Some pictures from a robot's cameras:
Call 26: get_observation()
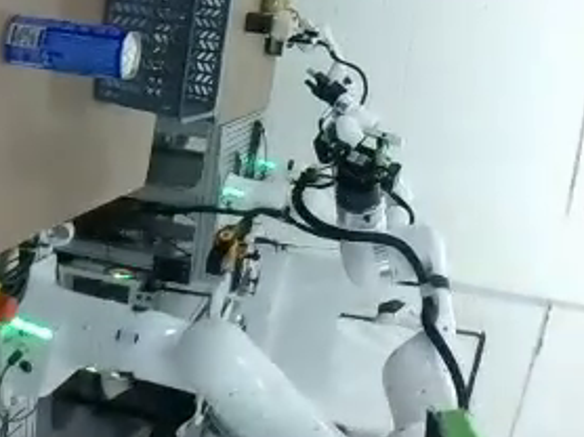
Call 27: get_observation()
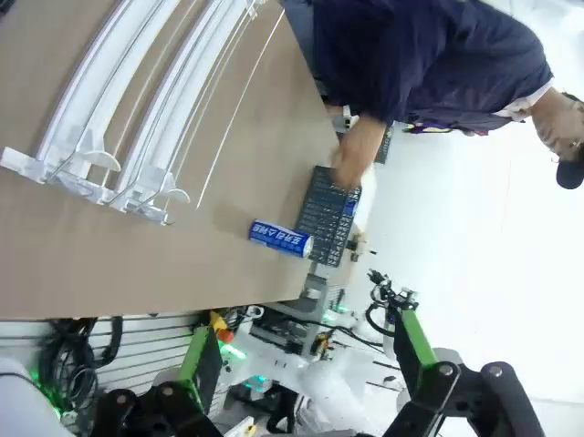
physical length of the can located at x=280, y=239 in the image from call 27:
13.8 centimeters
